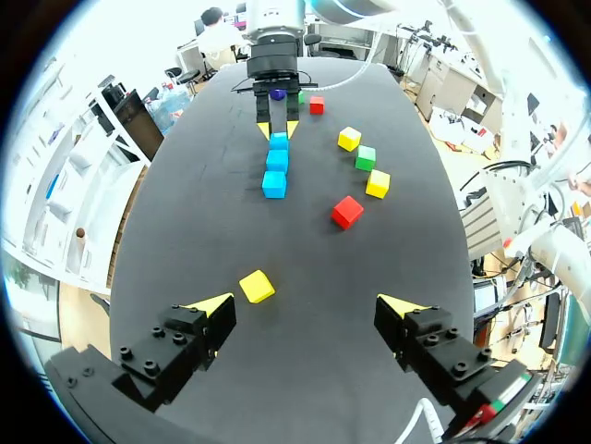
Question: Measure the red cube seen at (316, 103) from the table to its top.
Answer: 1.2 in

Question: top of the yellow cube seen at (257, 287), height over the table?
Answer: 1.1 in

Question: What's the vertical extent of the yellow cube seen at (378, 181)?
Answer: 1.2 in

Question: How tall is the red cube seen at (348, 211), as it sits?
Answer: 1.1 in

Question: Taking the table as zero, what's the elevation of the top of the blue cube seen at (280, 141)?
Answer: 1.2 in

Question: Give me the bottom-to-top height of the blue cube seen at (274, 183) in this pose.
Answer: 1.1 in

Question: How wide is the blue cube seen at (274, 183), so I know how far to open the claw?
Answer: 1.4 in

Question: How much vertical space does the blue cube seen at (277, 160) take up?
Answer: 1.1 in

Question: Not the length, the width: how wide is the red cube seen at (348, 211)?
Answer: 1.6 in

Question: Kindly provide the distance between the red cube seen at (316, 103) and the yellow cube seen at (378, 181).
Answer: 9.2 in

